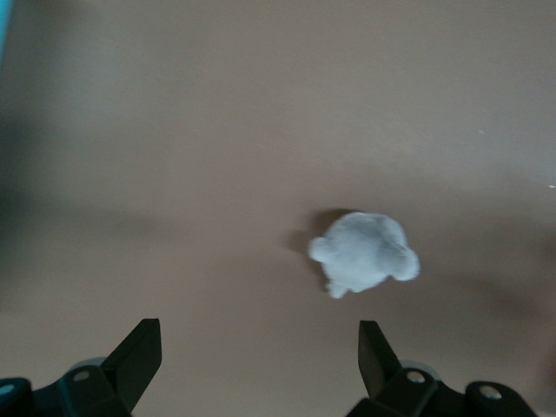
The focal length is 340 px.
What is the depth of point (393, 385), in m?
0.10
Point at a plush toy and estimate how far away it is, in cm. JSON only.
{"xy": [363, 249], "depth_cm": 33.6}
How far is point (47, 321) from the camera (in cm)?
37.0
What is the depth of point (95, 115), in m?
0.34
